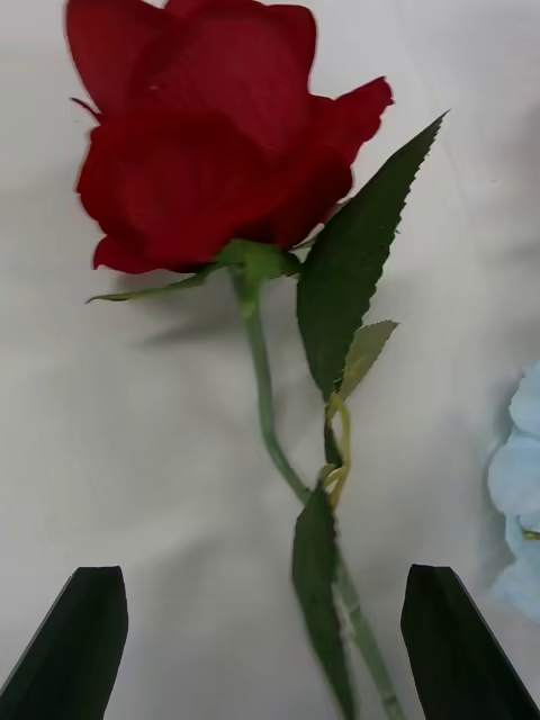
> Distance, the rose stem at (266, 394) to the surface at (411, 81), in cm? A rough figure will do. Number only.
15
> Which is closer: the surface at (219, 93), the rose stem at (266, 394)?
surface at (219, 93)
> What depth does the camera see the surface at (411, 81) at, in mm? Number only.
192
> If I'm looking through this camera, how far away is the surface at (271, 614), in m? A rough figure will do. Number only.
0.16
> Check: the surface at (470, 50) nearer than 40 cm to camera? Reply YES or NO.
YES
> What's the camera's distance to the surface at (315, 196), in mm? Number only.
112
